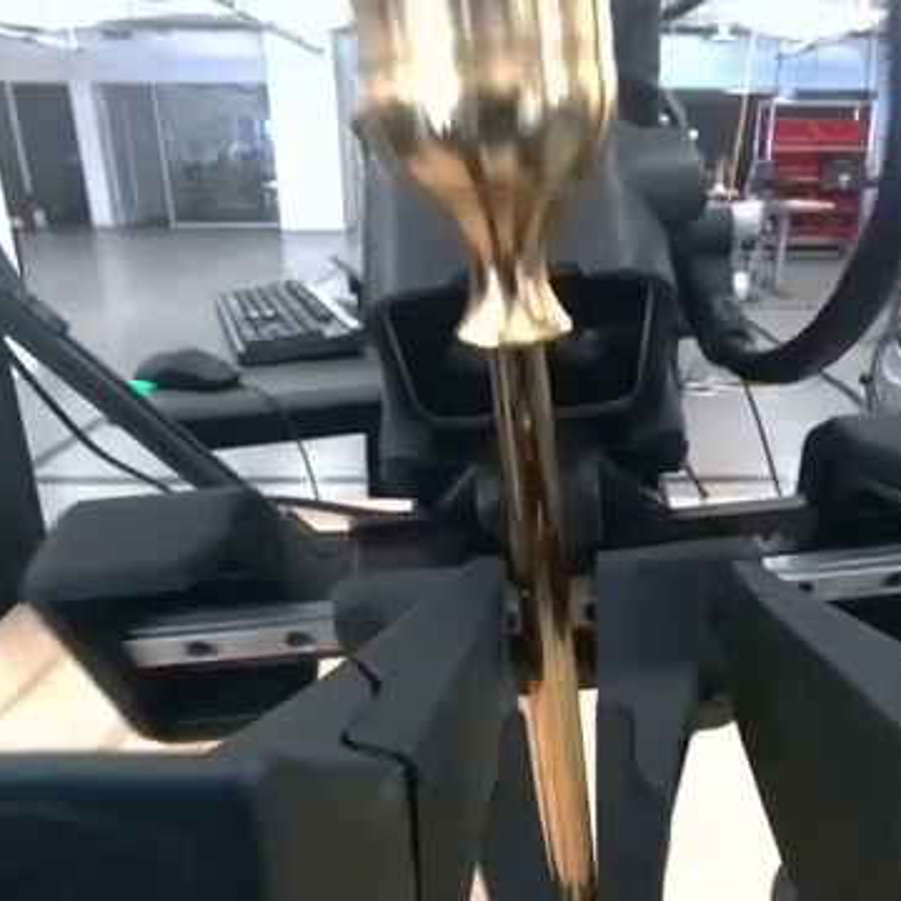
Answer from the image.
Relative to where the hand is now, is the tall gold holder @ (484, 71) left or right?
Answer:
left
